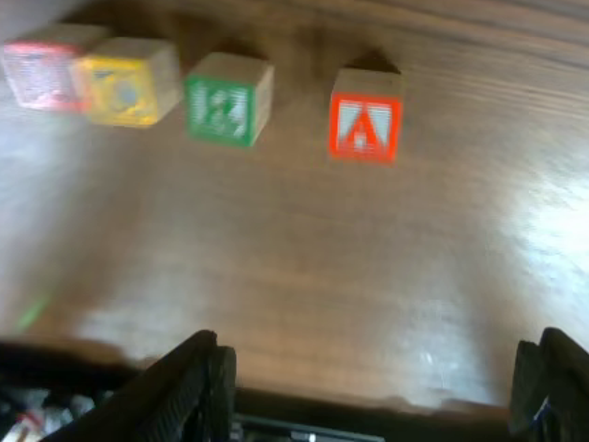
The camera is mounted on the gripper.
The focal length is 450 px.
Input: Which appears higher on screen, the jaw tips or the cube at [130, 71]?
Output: The cube at [130, 71].
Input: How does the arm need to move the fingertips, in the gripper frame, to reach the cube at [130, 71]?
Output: 0.091 metres to the left, then 0.042 metres up, then 0.113 metres forward.
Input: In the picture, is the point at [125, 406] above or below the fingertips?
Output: Below.
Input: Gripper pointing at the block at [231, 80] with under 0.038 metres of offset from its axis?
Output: No.
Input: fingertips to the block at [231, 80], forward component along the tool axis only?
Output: 0.115 metres.
